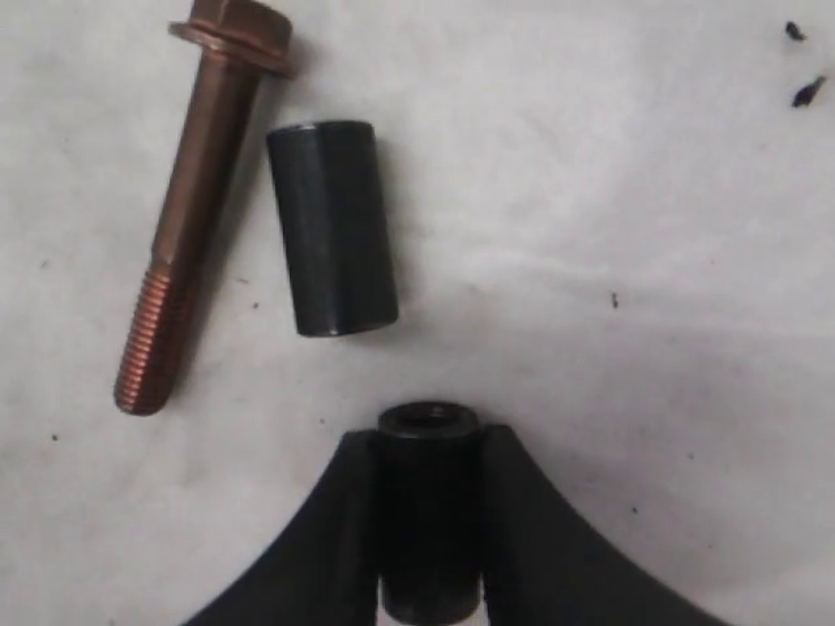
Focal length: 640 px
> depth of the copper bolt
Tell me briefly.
The camera depth at the copper bolt is 10.7 centimeters.
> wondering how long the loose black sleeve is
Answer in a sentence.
The estimated length of the loose black sleeve is 3.3 centimeters.
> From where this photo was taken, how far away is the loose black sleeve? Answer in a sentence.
The loose black sleeve appears at a camera distance of 10.0 centimeters.
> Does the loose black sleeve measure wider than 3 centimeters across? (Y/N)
N
